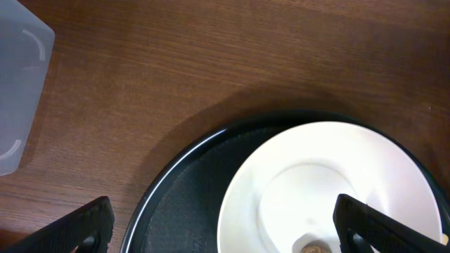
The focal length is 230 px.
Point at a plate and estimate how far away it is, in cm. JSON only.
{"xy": [330, 183], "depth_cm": 25.3}
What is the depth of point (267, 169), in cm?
24.2
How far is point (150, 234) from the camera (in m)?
0.244
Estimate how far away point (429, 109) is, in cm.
26.9
